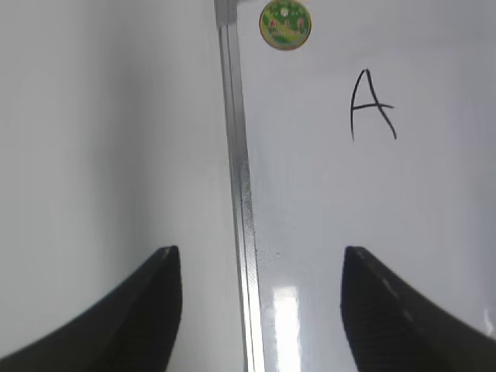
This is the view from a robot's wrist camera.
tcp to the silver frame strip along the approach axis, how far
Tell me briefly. It's 219 mm.
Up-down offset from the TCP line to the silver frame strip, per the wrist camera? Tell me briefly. Go 165 mm down.
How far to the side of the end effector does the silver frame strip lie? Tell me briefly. About 5 mm to the left.
